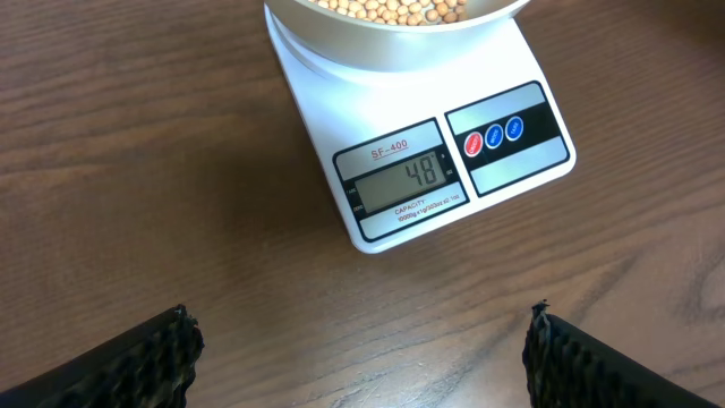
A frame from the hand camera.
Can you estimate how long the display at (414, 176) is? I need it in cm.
~5.1 cm

